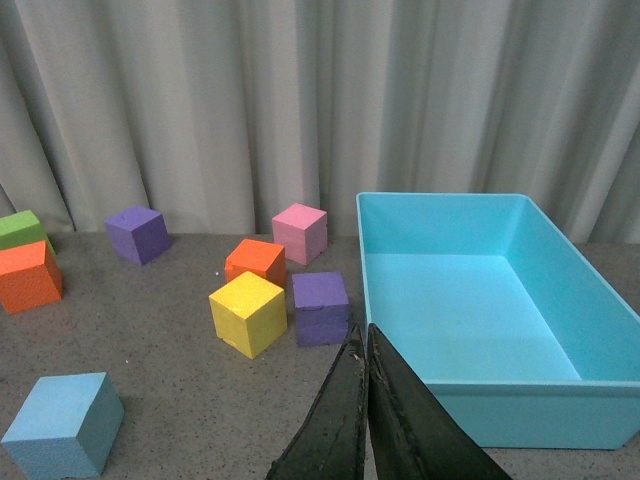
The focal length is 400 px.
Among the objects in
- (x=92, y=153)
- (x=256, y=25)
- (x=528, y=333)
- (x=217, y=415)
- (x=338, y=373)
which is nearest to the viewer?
(x=338, y=373)

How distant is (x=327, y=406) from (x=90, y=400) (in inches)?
12.93

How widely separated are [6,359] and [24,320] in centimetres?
6.4

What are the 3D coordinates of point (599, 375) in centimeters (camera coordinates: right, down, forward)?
(26.9, 12.6, 38.1)

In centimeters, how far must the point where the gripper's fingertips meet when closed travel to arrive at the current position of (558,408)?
29.0

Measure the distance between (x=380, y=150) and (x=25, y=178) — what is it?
0.539 m

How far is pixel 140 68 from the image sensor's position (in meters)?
0.546

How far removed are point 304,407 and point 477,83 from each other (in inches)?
18.66

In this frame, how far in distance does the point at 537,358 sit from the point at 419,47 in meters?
0.432

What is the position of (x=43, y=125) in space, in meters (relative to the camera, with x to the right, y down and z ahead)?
(-0.411, -0.177, 0.584)

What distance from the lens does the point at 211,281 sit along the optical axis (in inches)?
21.87

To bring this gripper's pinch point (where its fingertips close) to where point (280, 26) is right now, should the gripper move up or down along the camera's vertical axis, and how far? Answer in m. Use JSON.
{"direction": "up", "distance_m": 0.301}

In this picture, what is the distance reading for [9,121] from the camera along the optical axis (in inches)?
21.78

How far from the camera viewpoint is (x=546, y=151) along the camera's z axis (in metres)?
0.588

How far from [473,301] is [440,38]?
0.364 metres

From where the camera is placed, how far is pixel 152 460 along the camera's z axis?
1.121 ft

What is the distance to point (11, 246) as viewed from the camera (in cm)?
55.7

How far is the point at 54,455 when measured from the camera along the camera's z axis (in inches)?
12.10

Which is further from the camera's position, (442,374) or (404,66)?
(404,66)

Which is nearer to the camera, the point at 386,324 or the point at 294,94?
the point at 386,324

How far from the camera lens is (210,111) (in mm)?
552

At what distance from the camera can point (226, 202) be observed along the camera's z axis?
2.077 ft

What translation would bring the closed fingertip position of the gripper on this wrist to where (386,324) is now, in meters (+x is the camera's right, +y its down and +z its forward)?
(0.071, 0.073, 0.377)

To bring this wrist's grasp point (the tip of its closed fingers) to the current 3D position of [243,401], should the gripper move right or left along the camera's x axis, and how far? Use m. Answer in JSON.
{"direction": "left", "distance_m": 0.084}

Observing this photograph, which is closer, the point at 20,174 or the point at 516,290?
the point at 516,290

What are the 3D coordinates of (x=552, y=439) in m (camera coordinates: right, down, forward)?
(0.196, 0.165, 0.333)

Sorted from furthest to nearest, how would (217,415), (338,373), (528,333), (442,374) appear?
(528,333)
(442,374)
(217,415)
(338,373)
